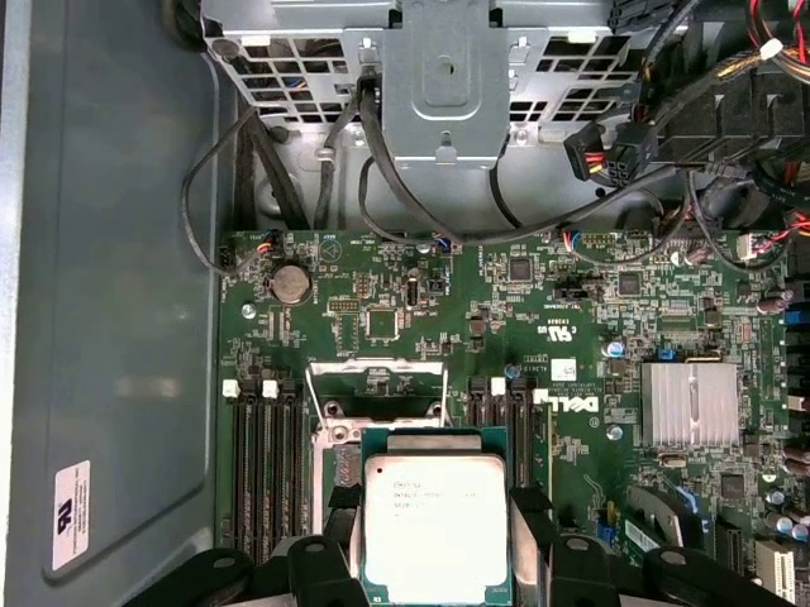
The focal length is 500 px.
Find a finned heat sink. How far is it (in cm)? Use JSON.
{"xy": [689, 402], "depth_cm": 25.1}
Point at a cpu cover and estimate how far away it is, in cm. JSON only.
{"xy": [344, 367], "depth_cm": 26.8}
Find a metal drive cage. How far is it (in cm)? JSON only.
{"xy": [437, 77], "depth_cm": 19.1}
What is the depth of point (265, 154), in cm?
28.1
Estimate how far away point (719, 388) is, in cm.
25.2
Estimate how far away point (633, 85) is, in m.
0.187
